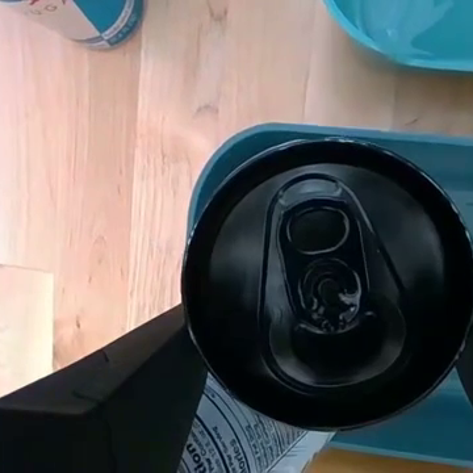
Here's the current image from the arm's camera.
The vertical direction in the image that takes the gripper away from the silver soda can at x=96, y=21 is down.
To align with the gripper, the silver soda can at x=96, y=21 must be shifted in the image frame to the right.
